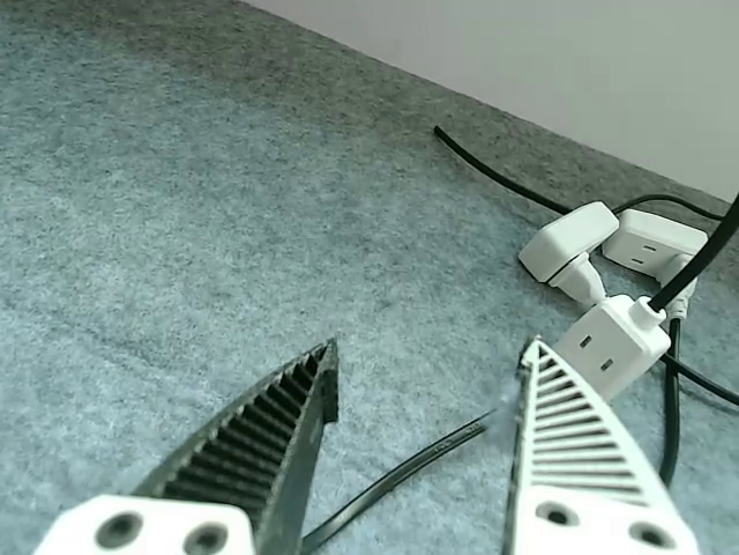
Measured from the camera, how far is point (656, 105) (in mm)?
364

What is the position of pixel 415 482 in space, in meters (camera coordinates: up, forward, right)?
(-0.076, 0.196, 0.017)

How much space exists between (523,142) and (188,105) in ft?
0.75

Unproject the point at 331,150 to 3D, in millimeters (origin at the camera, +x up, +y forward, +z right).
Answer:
(78, 318, -24)

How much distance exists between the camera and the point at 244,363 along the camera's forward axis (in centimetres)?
21.0

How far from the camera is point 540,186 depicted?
0.35m

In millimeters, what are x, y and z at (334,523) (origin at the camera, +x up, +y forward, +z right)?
(-83, 177, -12)

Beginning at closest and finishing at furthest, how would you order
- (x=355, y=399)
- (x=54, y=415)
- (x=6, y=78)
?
(x=54, y=415), (x=355, y=399), (x=6, y=78)

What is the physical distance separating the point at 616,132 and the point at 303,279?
27.5cm

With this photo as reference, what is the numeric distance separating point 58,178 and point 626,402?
289mm

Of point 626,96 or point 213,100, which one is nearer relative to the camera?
point 213,100

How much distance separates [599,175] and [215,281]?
284 millimetres

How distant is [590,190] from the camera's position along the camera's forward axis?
361mm

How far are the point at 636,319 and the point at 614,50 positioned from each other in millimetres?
230

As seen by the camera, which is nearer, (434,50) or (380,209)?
(380,209)

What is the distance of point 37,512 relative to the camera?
16.1 centimetres

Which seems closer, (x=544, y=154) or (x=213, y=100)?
(x=213, y=100)

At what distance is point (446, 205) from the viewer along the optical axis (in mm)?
310

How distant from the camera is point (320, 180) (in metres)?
0.30

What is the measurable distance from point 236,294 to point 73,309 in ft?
0.21

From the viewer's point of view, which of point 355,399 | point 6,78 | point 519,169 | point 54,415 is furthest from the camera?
point 519,169

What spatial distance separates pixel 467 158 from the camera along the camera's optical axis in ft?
1.11

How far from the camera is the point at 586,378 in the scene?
21.9cm
